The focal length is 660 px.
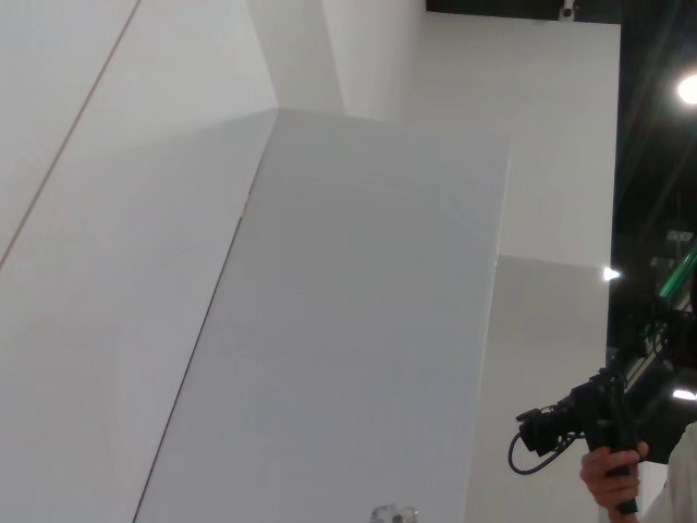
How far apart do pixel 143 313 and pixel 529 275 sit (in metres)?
1.58

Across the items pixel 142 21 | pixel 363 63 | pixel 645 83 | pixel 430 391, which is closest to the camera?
pixel 142 21

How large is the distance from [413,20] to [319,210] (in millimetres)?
1681

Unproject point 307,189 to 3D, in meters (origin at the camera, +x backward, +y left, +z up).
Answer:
(-1.036, 0.053, 0.118)

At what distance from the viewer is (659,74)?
12.337 feet

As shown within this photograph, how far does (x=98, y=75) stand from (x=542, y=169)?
1927mm

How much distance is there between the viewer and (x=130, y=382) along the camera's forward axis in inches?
29.61

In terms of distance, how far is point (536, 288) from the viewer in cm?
209.1

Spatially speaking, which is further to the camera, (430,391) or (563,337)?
(563,337)

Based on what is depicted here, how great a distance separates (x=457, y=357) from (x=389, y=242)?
202 millimetres

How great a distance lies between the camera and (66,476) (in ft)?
2.16

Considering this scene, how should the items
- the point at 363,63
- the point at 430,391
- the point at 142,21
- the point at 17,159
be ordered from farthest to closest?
the point at 363,63 → the point at 430,391 → the point at 142,21 → the point at 17,159

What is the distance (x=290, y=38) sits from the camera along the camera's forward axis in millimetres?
1153

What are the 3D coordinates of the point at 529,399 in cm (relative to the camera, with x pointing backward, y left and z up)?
(-191.9, -54.2, -38.8)

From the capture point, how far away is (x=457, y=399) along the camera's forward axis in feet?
2.83

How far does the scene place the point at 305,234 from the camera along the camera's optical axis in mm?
992

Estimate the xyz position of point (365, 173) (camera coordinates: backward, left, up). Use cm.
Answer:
(-105.0, -3.8, 14.4)

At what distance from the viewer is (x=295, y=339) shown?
0.91 meters

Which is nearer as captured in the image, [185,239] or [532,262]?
[185,239]

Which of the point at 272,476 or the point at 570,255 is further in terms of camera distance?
the point at 570,255

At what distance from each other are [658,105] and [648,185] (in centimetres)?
74.5

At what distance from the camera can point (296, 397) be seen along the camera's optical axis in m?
0.86

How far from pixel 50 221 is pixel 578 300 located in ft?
5.82
